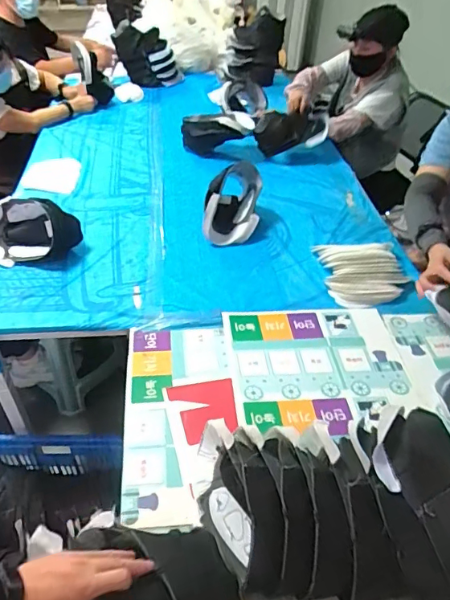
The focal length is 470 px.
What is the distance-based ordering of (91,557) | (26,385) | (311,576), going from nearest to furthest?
(91,557) → (311,576) → (26,385)

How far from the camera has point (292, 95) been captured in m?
1.955

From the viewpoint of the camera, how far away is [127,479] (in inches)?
31.92

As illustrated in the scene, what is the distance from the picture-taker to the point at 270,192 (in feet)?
5.583

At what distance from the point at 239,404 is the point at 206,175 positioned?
1075 mm

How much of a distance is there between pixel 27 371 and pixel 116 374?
32.7 centimetres

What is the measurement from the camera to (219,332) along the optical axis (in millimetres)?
1115

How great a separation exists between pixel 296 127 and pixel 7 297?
131.5 cm

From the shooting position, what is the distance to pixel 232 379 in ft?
3.285

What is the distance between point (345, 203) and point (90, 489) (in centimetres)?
122.9

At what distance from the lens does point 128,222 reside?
4.872 feet

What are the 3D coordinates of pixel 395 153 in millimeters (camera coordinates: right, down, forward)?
(823, -704, 2333)

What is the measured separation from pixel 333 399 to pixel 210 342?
0.303m

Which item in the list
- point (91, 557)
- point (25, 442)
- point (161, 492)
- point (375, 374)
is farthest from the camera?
point (25, 442)

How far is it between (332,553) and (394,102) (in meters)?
1.977

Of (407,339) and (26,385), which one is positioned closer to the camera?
(407,339)

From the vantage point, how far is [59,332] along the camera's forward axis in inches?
44.51

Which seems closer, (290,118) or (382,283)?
(382,283)

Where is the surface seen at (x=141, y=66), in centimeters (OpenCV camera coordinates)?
(-45.3, -126.2, 256.6)

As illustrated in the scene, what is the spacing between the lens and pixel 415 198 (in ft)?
4.927

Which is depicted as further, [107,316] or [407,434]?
[107,316]

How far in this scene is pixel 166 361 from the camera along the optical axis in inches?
40.88

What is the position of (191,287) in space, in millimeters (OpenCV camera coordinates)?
(-90, -33, 1241)
